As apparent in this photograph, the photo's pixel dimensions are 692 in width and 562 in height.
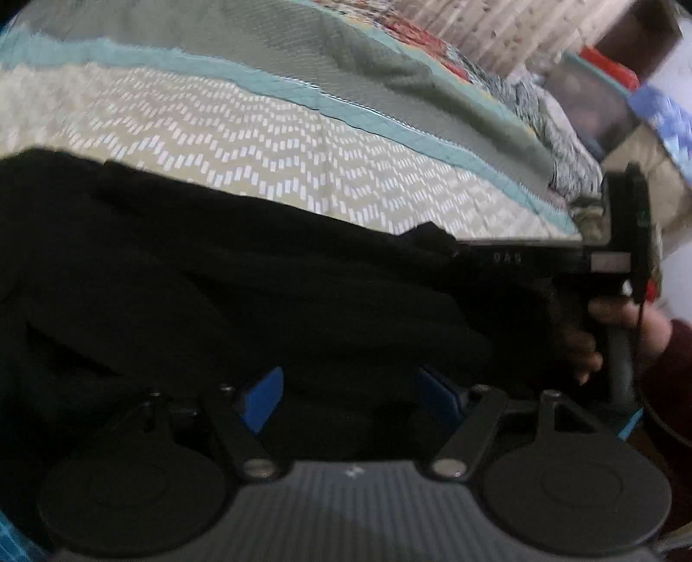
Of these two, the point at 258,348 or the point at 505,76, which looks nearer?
the point at 258,348

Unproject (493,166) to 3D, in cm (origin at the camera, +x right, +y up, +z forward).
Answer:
(26.0, 24.8, 53.3)

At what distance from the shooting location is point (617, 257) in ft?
0.478

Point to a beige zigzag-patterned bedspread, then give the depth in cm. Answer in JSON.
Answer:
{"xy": [303, 164], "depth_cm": 24.4}

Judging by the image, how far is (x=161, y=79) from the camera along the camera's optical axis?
218mm

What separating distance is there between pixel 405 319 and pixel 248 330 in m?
0.088

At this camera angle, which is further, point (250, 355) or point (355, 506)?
point (250, 355)

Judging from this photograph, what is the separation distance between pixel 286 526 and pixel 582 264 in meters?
0.192

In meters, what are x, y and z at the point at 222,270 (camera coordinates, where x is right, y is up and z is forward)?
(-0.060, 0.012, 0.138)

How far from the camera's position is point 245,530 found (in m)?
0.041

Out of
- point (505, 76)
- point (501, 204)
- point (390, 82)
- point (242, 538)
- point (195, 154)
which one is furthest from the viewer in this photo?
point (505, 76)

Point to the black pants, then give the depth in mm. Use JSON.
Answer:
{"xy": [195, 281], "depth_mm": 133}

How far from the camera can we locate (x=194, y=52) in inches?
11.09

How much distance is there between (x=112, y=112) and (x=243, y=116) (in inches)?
4.67

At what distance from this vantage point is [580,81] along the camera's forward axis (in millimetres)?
860

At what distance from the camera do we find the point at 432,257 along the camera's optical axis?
208 millimetres

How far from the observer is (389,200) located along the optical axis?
279mm

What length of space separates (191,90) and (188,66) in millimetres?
74

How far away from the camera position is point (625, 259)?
0.144 m
